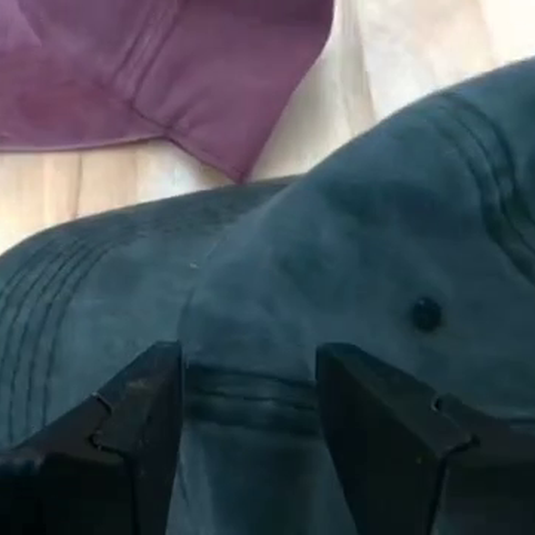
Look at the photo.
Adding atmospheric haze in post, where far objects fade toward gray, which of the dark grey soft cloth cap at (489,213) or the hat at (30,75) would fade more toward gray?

the hat

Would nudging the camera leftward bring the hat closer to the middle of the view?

yes

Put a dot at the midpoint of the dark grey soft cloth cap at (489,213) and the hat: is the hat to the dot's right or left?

left

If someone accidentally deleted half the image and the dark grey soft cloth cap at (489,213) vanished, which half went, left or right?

right

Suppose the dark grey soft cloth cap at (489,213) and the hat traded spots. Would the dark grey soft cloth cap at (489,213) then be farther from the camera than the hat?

yes

